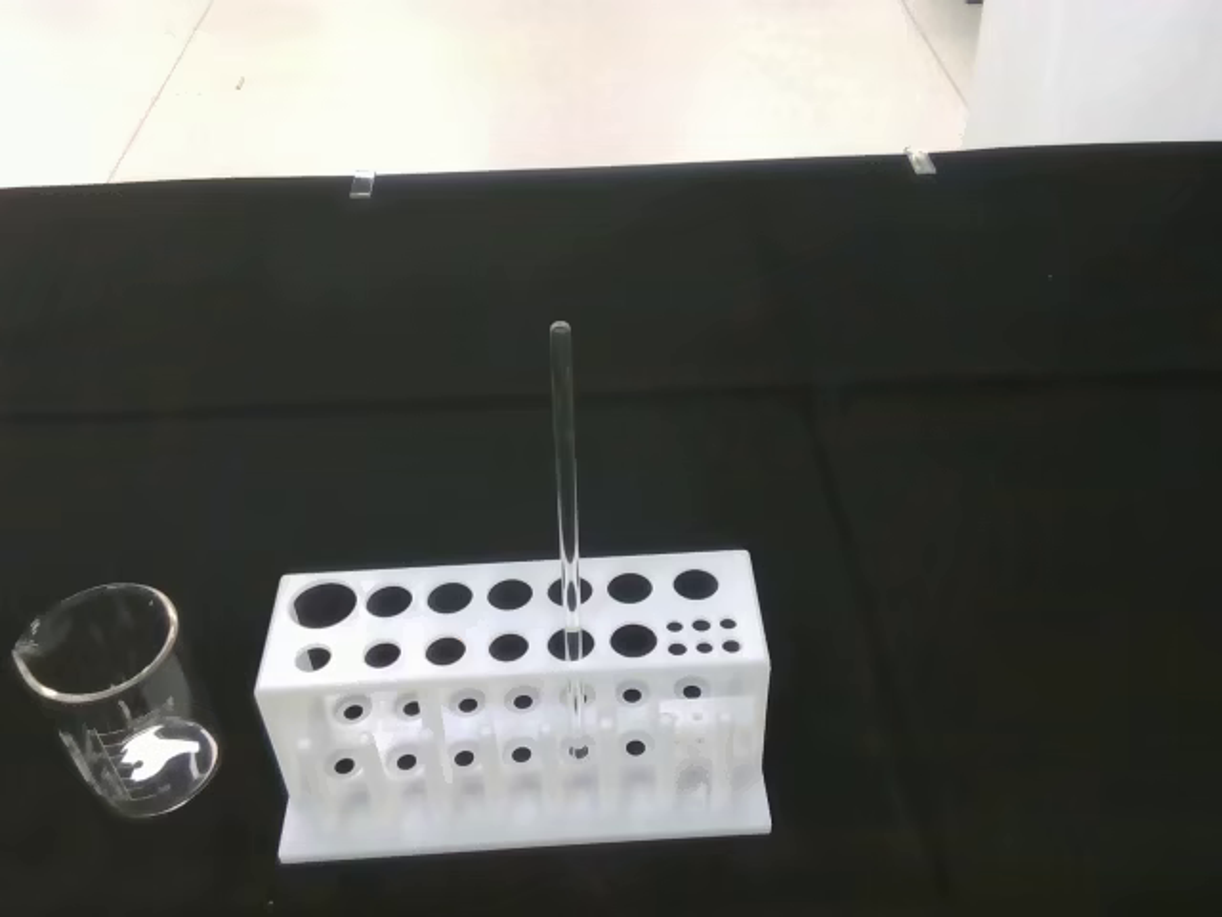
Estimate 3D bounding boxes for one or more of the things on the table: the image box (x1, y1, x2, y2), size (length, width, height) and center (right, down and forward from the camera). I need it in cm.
- white test tube rack: [256, 552, 771, 862]; [22.6, 10.2, 9.0]; [-4.2, 11.6, 55.9] cm
- glass beaker: [11, 585, 220, 818]; [6.7, 6.5, 9.5]; [-22.7, 11.8, 55.8] cm

